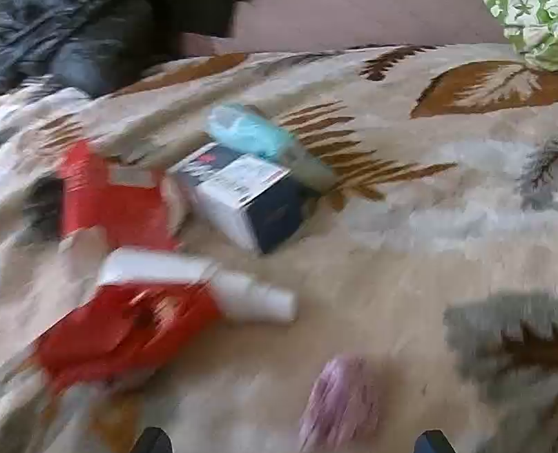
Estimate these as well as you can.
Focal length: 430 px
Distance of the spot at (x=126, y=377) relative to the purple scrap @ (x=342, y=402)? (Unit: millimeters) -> 110
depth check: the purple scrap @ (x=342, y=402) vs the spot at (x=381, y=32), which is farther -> spot at (x=381, y=32)
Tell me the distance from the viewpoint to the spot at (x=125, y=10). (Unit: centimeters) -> 46.5
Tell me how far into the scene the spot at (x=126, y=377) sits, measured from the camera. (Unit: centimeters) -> 18.5
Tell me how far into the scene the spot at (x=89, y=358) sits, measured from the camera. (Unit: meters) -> 0.158
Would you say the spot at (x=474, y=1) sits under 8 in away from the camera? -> no
